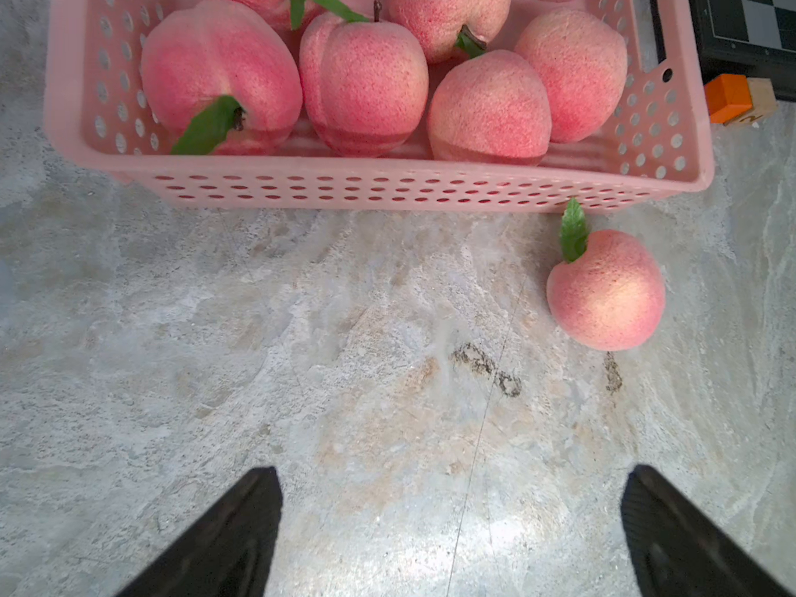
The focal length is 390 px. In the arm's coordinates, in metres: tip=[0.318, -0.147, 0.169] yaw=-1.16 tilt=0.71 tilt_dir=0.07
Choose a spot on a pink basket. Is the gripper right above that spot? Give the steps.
Pink basket: pixel (647, 157)
Going straight down, the gripper lands at: (379, 396)
Error right in the image ≈ 0.183 m
Error up in the image ≈ 0.154 m
Image right, in the arm's axes = (cos(yaw), sin(yaw)) = (cos(-1.16), sin(-1.16)) = (0.399, -0.917)
Image up, in the arm's axes = (-sin(yaw), cos(yaw)) = (0.917, 0.399)
Move = error right × image right + error up × image up = 0.183 × (0.399, -0.917) + 0.154 × (0.917, 0.399) = (0.214, -0.106) m
Goal = tip + move = (0.318, -0.147) + (0.214, -0.106) = (0.532, -0.253) m
Distance to move = √(0.214² + (-0.106)²) = 0.239 m
Lined up (within 0.02 m)? 0.239 ≥ 0.02, so no
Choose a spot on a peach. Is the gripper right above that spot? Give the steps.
Peach: pixel (569, 45)
Going straight down, the gripper lands at: (379, 396)
Error right in the image ≈ 0.104 m
Error up in the image ≈ 0.201 m
Image right, in the arm's axes = (cos(yaw), sin(yaw)) = (cos(-1.16), sin(-1.16)) = (0.399, -0.917)
Image up, in the arm's axes = (-sin(yaw), cos(yaw)) = (0.917, 0.399)
Move = error right × image right + error up × image up = 0.104 × (0.399, -0.917) + 0.201 × (0.917, 0.399) = (0.226, -0.015) m
Goal = tip + move = (0.318, -0.147) + (0.226, -0.015) = (0.544, -0.162) m
Distance to move = √(0.226² + (-0.015)²) = 0.226 m
Lined up (within 0.02 m)? 0.226 ≥ 0.02, so no
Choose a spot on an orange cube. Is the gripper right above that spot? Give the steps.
Orange cube: pixel (728, 91)
Going straight down, the gripper lands at: (379, 396)
Error right in the image ≈ 0.291 m
Error up in the image ≈ 0.231 m
Image right, in the arm's axes = (cos(yaw), sin(yaw)) = (cos(-1.16), sin(-1.16)) = (0.399, -0.917)
Image up, in the arm's axes = (-sin(yaw), cos(yaw)) = (0.917, 0.399)
Move = error right × image right + error up × image up = 0.291 × (0.399, -0.917) + 0.231 × (0.917, 0.399) = (0.328, -0.175) m
Goal = tip + move = (0.318, -0.147) + (0.328, -0.175) = (0.646, -0.322) m
Distance to move = √(0.328² + (-0.175)²) = 0.372 m
Lined up (within 0.02 m)? 0.372 ≥ 0.02, so no
